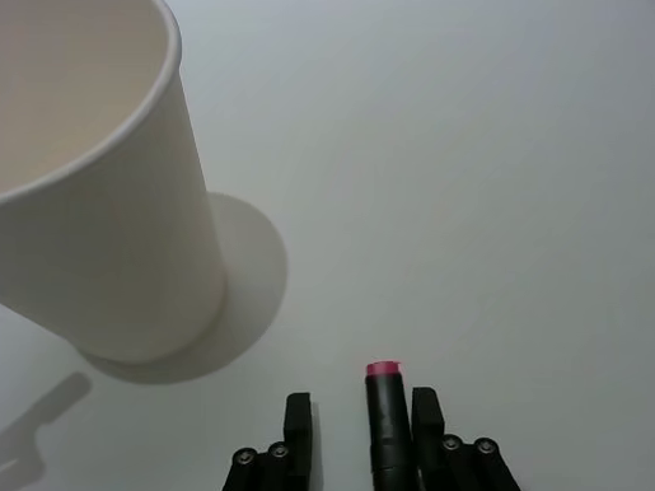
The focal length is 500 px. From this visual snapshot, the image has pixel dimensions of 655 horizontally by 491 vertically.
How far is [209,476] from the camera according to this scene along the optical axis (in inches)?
7.28

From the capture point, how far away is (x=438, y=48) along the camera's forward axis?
29.7 cm

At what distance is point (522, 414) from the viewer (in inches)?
7.43

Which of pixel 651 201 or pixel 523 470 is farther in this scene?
pixel 651 201

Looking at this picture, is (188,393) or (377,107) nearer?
(188,393)

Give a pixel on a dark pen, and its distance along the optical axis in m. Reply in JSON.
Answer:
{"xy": [388, 433], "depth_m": 0.161}

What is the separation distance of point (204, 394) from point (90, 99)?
11.5 centimetres

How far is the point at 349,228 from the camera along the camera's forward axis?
0.235m

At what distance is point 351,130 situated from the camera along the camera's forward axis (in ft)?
0.874

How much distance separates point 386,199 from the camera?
0.242m

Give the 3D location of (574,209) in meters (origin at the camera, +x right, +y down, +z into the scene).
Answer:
(0.118, -0.017, 0.235)

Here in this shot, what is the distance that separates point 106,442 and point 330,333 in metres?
0.096

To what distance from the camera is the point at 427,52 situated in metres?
0.295

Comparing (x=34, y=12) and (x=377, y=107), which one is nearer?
(x=34, y=12)

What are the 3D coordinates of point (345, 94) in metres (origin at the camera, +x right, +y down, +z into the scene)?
(0.010, -0.083, 0.280)

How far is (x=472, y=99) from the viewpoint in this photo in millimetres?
274

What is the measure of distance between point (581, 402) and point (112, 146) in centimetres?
18.6

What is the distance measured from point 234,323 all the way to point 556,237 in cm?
15.1
